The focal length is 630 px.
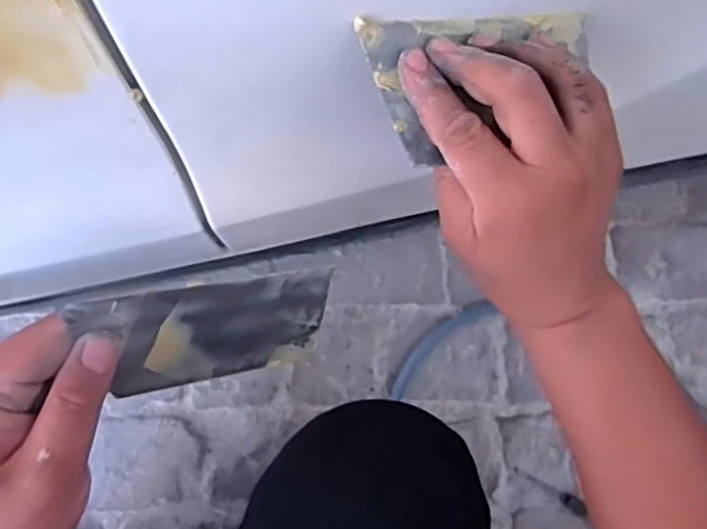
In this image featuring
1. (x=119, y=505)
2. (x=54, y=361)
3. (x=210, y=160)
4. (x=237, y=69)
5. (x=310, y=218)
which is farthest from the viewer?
(x=119, y=505)

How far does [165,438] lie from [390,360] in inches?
12.83

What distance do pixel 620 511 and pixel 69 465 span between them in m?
0.280

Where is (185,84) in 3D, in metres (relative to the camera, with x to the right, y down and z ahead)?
(-0.090, -0.097, 0.337)

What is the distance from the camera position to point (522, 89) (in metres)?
0.285

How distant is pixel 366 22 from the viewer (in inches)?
12.11

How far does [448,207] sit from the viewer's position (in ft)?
1.107

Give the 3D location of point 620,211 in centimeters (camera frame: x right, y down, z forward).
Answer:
(40.3, -8.0, 94.6)

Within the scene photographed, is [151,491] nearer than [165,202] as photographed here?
No

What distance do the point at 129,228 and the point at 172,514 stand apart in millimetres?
520

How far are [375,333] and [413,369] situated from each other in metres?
0.076

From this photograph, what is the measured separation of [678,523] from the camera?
1.039 ft

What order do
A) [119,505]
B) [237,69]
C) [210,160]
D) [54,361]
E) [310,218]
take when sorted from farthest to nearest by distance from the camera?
[119,505] > [310,218] > [210,160] > [237,69] > [54,361]

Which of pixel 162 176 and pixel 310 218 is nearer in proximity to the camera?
pixel 162 176

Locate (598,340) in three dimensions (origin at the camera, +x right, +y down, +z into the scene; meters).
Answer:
(0.132, 0.041, 0.338)

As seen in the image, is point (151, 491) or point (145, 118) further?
point (151, 491)

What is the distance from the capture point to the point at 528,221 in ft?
0.975

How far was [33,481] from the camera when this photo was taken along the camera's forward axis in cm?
26.9

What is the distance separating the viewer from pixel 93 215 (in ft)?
1.479

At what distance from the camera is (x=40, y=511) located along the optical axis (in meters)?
0.270

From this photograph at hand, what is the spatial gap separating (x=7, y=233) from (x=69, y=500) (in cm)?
24.5

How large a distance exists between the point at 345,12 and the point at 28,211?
273 mm

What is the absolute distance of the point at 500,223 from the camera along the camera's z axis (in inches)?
11.99
